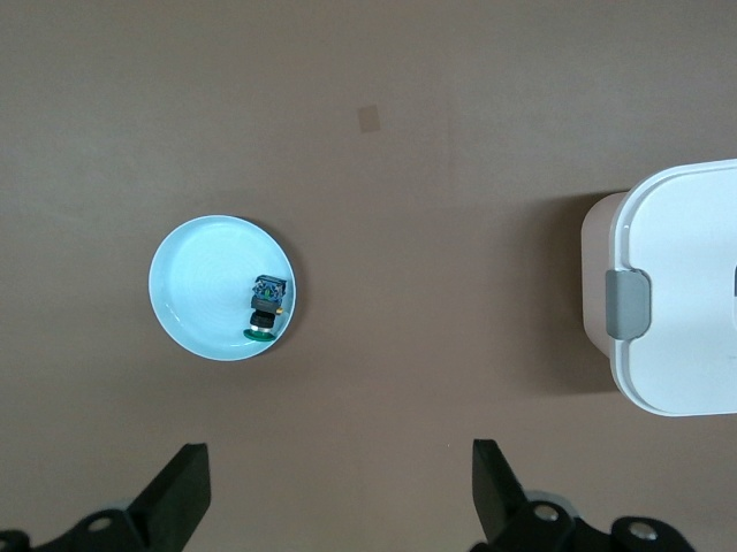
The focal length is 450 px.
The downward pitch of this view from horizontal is 81 degrees.
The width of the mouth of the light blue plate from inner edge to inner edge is 17.4 centimetres.
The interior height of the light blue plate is 1.4 centimetres.
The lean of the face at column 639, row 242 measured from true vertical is 87 degrees.
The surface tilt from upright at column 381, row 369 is 90 degrees.
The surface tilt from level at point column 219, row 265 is 1 degree.
